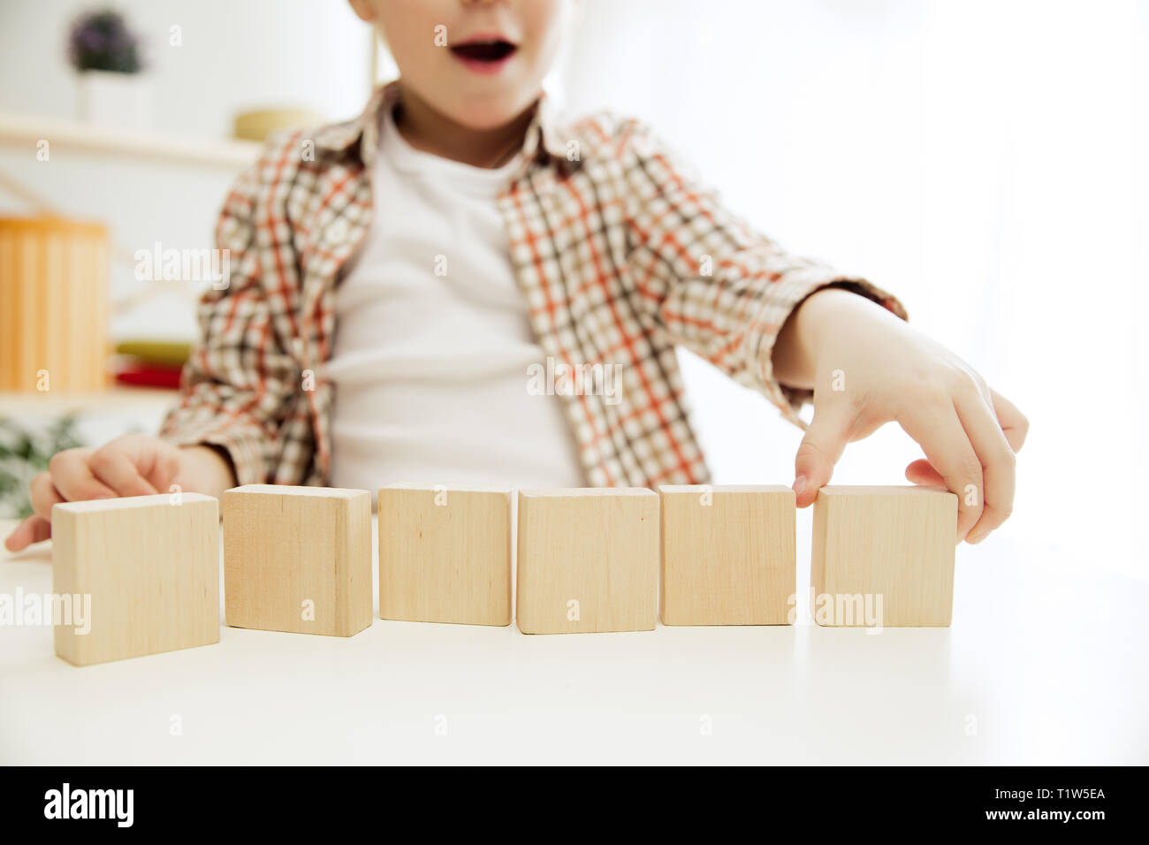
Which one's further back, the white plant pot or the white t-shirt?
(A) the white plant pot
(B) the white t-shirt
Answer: (A) the white plant pot
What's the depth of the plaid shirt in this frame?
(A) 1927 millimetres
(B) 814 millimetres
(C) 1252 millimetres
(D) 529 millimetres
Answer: (B) 814 millimetres
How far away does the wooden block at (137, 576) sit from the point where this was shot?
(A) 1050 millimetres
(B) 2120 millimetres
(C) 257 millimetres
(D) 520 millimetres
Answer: (D) 520 millimetres
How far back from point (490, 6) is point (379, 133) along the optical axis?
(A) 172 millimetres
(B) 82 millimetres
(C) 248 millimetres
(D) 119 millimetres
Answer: (D) 119 millimetres
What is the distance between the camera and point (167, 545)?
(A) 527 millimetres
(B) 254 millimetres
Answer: (A) 527 millimetres
